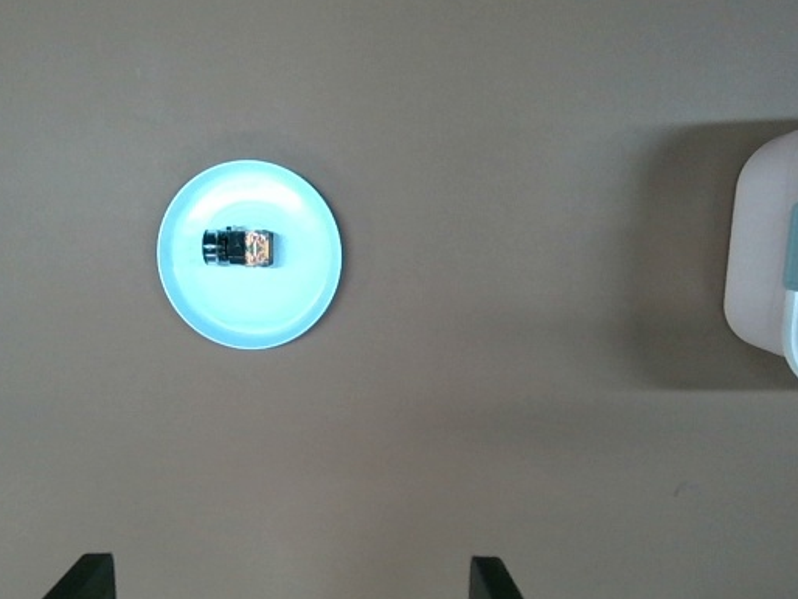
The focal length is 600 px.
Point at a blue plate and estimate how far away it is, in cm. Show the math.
Pixel: (244, 308)
Edges: (249, 160), (249, 348)
Apparent size = 348 - 160 = 188 px
Real size ≈ 18.6 cm
Depth = focal length × real size / apparent size = 600 × 18.6 / 188 = 59.4 cm
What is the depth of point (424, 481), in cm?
65.1
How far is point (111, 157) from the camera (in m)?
0.605
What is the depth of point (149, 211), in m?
0.613
